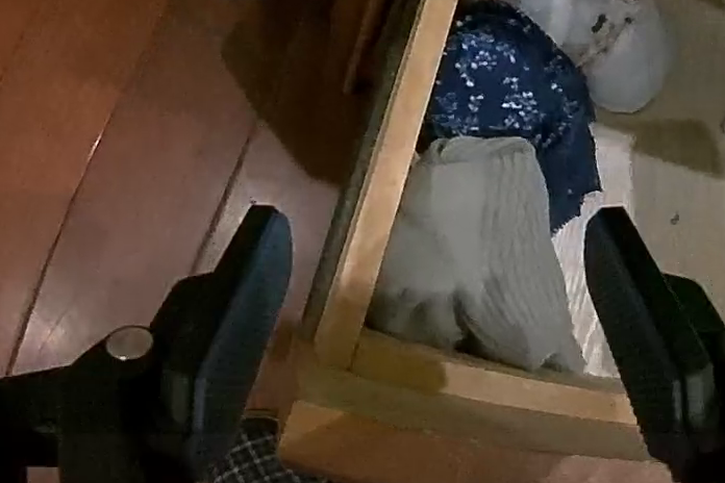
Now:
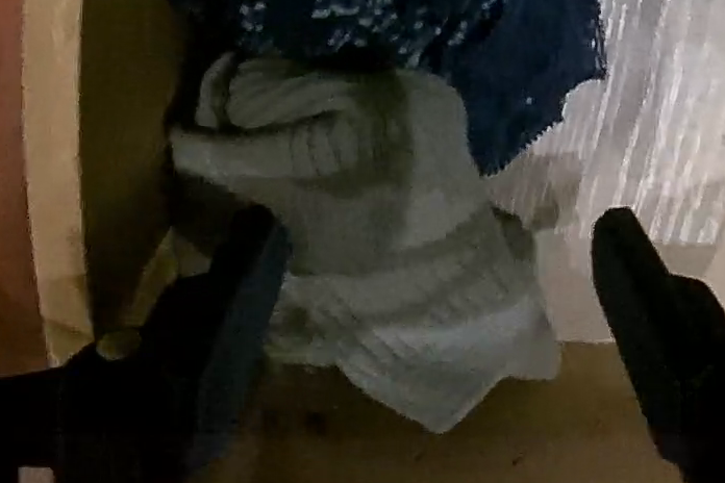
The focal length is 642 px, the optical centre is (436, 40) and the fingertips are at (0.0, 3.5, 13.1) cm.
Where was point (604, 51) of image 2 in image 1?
[599, 179]
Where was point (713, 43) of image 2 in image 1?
[655, 187]
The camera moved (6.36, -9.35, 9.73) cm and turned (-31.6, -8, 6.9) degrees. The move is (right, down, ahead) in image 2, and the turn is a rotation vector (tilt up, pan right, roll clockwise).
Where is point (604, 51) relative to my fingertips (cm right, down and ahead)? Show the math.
Match in image 1: (599, 179)
Lens distortion: small
With the camera's turn undone = (599, 179) rotated by (31.6, 8, -6.9) degrees = (705, -217)
Shift in y = -217 − 51 = -268 px
Pixels from centre = -217 − 40 = -257 px
Depth = (focal length × move down − pixels from centre × move ahead) / shift = (642 × (-9.35) − (-257) × 9.73) / (-268) = (-6002.7 − (-2500.61)) / (-268) = -3502.09 / (-268) = 13.1 cm
Right of the camera = (x − centre x) × depth / focal length = (604 − 436) × 13.1 / 642 = 3.4 cm
Down from the camera = (y − centre y) × depth / focal length = (51 − 40) × 13.1 / 642 = 0.2 cm
Offset = (right, down, depth) − fingertips = (3.4, 0.2, 13.1) − (0.0, 3.5, 13.1) = (3.4, -3.3, 0.0) cm
Between the fingers? no
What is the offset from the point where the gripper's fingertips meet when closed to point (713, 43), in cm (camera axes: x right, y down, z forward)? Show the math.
Match in image 1: (655, 187)
Lens distortion: large, but it has little effect on this depth
With the camera's turn undone = (655, 187) rotated by (31.6, 8, -6.9) degrees = (770, -217)
Shift in y = -217 − 43 = -260 px
Pixels from centre = -217 − 40 = -257 px
Depth = (focal length × move down − pixels from centre × move ahead) / shift = (642 × (-9.35) − (-257) × 9.73) / (-260) = (-6002.7 − (-2500.61)) / (-260) = -3502.09 / (-260) = 13.5 cm
Right of the camera ≈ 6.2 cm
Down from the camera ≈ 0.0 cm
Offset = (right, down, depth) − fingertips = (6.2, 0.0, 13.5) − (0.0, 3.5, 13.1) = (6.2, -3.5, 0.4) cm
Between the fingers? no
